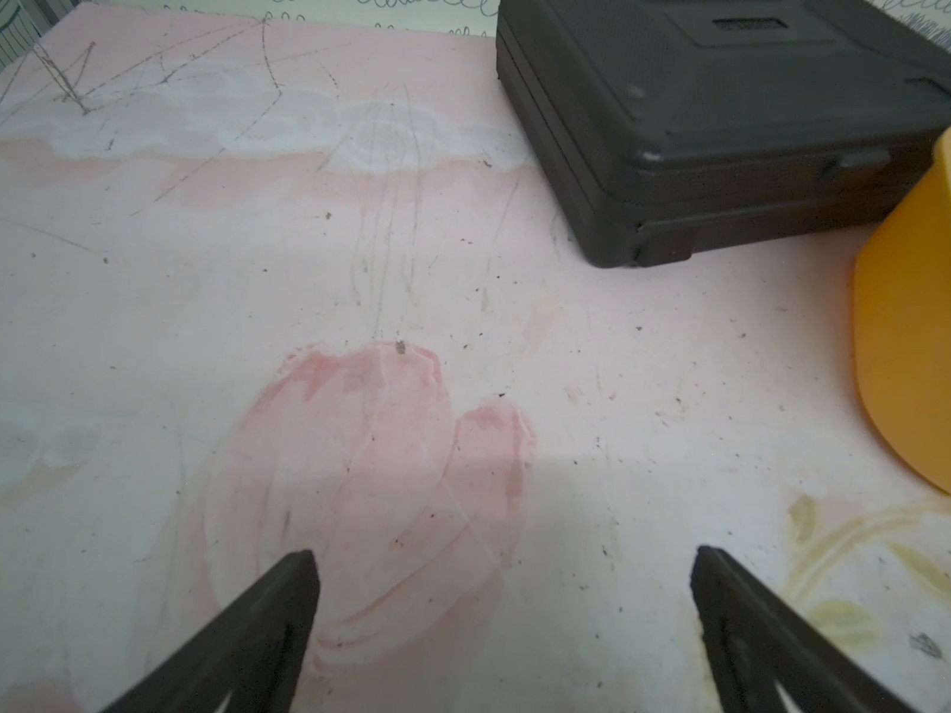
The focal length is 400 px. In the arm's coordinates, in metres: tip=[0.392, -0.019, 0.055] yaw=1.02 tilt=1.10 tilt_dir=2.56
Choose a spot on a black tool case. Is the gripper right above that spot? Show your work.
Black tool case: at (720, 122)
Spot straight below the gripper: (498, 595)
Gap right in the picture ≈ 0.084 m
Gap up in the picture ≈ 0.146 m
Picture right, in the arm's axes = (cos(yaw), sin(yaw)) = (cos(1.02), sin(1.02)) = (0.523, 0.852)
Picture up, in the arm's axes = (-sin(yaw), cos(yaw)) = (-0.852, 0.523)
Move = gap right × picture right + gap up × picture up = 0.084 × (0.523, 0.852) + 0.146 × (-0.852, 0.523) = (-0.080, 0.148) m
New position = tip + move = (0.392, -0.019) + (-0.080, 0.148) = (0.312, 0.129) m
Distance to move = √((-0.080)² + 0.148²) = 0.168 m
Lined up (within 0.02 m)? 0.168 ≥ 0.02, so no
